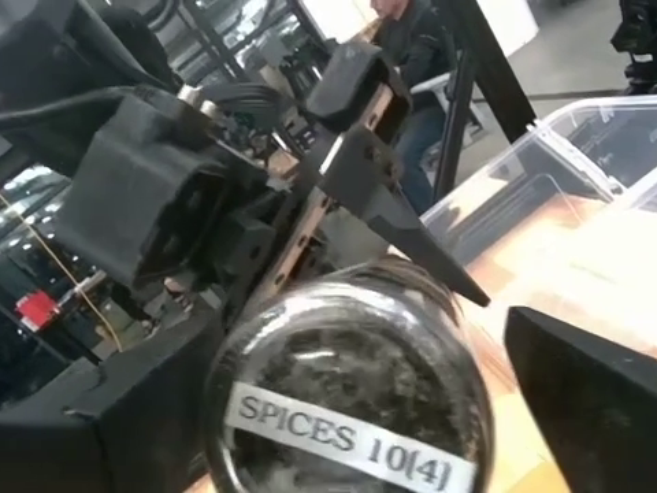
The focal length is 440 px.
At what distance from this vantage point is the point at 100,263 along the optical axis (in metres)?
0.142

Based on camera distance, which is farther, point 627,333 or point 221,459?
point 627,333

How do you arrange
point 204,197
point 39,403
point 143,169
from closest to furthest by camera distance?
point 39,403 → point 143,169 → point 204,197

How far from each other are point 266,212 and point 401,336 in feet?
0.391

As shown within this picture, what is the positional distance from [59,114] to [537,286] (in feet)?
0.934

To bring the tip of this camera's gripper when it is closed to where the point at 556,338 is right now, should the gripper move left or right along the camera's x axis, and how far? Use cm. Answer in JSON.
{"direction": "right", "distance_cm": 3.4}

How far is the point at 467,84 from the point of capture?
1.822ft

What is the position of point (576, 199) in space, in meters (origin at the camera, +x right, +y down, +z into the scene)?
(0.277, -0.053, 0.490)

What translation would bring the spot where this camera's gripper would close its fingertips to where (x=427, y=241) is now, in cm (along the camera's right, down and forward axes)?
(2.6, -2.2, 5.7)

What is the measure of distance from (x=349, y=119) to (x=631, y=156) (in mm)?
349

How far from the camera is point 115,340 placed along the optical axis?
4.417m

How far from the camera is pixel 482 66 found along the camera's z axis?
0.544 meters

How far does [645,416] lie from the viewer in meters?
0.066

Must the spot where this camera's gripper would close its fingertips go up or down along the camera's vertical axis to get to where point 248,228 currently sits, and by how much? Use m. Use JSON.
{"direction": "up", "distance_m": 0.028}

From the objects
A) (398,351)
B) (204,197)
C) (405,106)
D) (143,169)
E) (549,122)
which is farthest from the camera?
(549,122)

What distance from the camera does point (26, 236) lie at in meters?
4.105

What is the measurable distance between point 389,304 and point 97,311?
482.5 cm

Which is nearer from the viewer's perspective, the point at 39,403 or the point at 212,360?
the point at 39,403

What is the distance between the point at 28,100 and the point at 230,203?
3.23 inches

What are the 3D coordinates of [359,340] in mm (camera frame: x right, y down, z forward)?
(6, 18, 84)

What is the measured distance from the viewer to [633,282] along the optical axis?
32.8cm

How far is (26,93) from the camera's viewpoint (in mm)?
162

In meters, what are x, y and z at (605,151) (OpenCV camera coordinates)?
(0.270, -0.093, 0.427)

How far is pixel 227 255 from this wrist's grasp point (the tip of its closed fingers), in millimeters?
91

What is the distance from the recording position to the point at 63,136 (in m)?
0.181

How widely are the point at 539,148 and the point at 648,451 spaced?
465 mm
